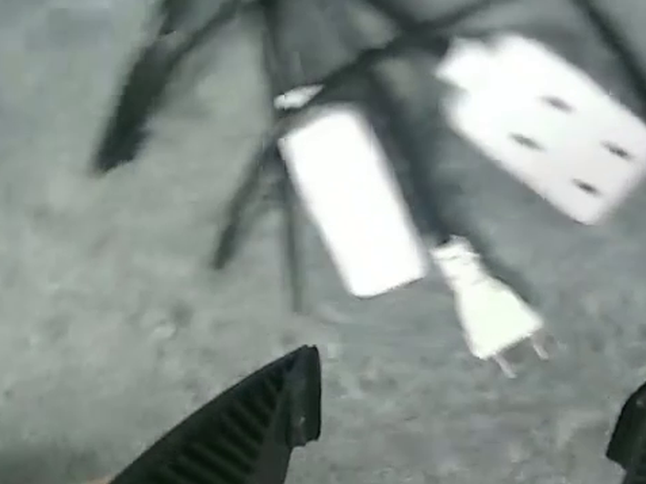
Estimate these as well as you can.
Estimate depth: the long socket.

Depth: 0.190 meters.

Need the multi-slot socket block's length.

close to 0.073 meters

distance from camera to the loose white plug?

It's roughly 0.210 meters from the lens.

